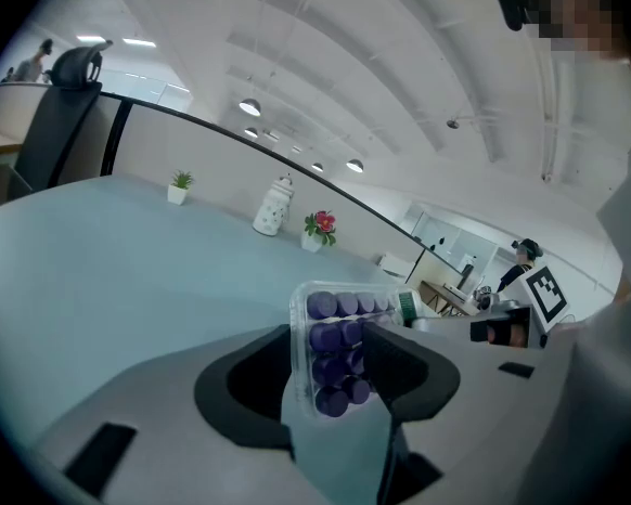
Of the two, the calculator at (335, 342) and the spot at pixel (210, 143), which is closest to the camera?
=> the calculator at (335, 342)
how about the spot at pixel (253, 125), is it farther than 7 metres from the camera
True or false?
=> false
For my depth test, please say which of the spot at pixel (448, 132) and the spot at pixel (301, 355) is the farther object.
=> the spot at pixel (448, 132)
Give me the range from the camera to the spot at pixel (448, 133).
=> 2.32 metres
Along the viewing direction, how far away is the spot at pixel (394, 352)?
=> 0.06 metres
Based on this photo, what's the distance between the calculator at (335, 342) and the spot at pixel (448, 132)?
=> 4.34 metres
